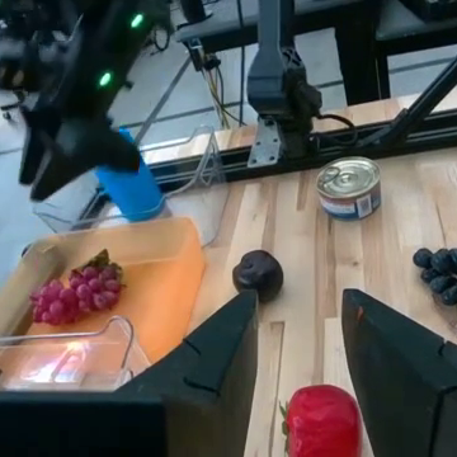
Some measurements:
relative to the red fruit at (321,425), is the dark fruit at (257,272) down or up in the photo up
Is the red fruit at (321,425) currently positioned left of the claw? Nope
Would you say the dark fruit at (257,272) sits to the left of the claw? Yep
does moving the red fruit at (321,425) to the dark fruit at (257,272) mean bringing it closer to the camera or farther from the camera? farther
